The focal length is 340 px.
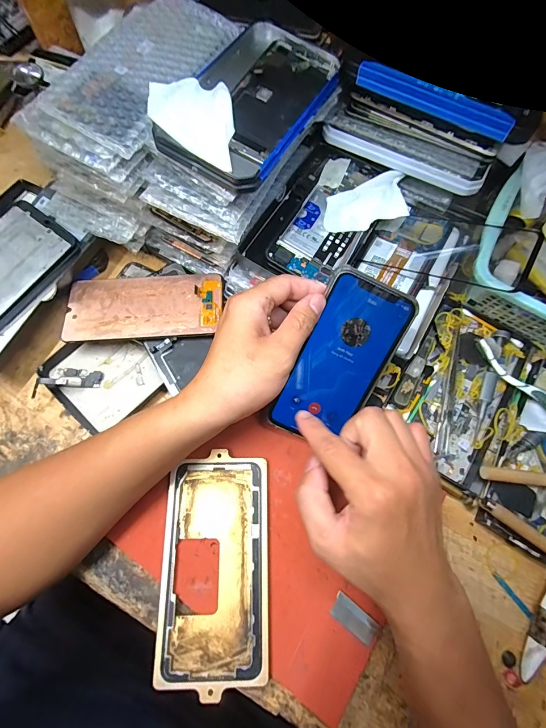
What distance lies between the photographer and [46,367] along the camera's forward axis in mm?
330

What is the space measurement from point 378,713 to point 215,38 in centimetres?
55.4

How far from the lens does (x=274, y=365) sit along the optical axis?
0.795 feet

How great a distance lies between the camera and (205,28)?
0.295 m

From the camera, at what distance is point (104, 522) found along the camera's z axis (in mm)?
255

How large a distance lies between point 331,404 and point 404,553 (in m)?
0.123

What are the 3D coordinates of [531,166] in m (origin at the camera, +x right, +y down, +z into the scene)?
(0.249, -0.190, 0.332)

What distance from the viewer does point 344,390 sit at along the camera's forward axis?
0.972ft

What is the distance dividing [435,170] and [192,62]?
0.782 feet

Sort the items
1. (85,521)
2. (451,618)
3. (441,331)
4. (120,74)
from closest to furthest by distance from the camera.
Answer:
(451,618), (85,521), (120,74), (441,331)

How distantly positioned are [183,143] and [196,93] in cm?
5.0

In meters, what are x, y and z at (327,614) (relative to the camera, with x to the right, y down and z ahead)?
(0.043, 0.197, 0.270)

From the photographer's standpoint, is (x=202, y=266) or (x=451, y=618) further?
(x=202, y=266)

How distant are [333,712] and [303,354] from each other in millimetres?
266

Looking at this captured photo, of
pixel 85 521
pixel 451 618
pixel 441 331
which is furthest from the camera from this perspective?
pixel 441 331

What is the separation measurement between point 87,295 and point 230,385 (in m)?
0.201

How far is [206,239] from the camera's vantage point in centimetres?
31.5

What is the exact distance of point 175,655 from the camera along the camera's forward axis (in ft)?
0.843

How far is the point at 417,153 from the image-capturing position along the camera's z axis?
33.3cm

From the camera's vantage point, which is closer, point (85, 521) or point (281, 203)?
point (85, 521)

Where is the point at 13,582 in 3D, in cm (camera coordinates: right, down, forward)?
(-17.2, 14.5, 22.8)

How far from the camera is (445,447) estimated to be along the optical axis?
318mm
